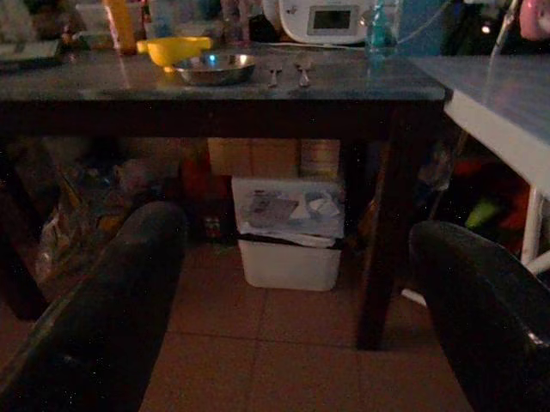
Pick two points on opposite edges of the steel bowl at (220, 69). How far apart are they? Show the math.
Real size ≈ 12.6 cm
Endpoints: (176, 69), (253, 69)
Size in pixels = 253 - 176 = 77 px
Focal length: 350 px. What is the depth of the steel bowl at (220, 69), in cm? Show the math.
Distance from the camera = focal length × real size / size in pixels = 350 × 12.6 / 77 = 57.3 cm
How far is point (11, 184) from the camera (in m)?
1.247
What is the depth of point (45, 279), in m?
1.198
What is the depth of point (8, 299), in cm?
100.4
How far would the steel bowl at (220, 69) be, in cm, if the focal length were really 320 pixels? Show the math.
Distance from the camera = focal length × real size / size in pixels = 320 × 12.6 / 77 = 52.4 cm
